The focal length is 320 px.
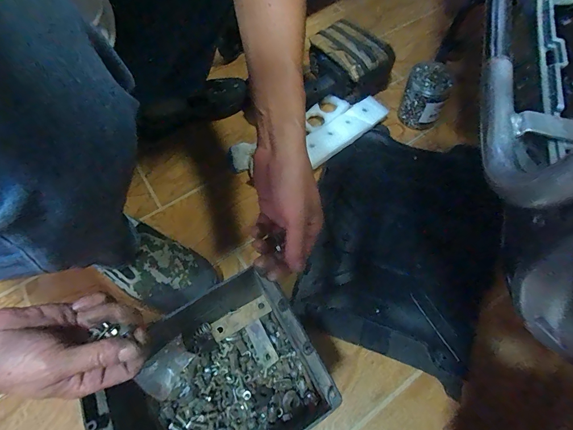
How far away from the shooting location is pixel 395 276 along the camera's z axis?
19.88 inches

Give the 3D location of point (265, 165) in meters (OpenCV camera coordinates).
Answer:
(-0.022, -0.053, 0.337)

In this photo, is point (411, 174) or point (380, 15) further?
point (380, 15)

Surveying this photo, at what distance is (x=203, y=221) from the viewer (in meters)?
0.57

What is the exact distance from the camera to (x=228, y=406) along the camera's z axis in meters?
0.42

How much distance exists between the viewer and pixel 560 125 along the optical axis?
8.59 inches

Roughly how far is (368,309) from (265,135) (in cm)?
30.9

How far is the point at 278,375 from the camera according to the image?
0.43 meters

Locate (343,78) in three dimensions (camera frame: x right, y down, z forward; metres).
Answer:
(0.116, -0.278, 0.637)

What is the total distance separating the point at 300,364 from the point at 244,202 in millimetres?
295

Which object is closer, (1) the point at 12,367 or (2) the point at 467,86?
(1) the point at 12,367

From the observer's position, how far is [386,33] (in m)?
0.81

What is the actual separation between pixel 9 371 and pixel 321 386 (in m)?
0.26

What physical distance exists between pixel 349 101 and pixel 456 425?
0.57 meters

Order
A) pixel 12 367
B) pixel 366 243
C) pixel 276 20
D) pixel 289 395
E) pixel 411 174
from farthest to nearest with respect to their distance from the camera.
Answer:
pixel 411 174, pixel 366 243, pixel 289 395, pixel 276 20, pixel 12 367

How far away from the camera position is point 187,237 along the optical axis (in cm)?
55.5

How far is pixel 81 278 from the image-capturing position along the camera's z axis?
53.8cm

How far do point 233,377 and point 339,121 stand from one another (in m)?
0.48

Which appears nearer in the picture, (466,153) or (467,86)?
(466,153)

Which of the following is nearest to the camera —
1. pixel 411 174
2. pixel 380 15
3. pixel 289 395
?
pixel 289 395

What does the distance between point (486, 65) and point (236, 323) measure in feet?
1.31

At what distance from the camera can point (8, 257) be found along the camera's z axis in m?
0.19

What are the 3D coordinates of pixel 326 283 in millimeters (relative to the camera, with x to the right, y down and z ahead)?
(63, 106, 503)
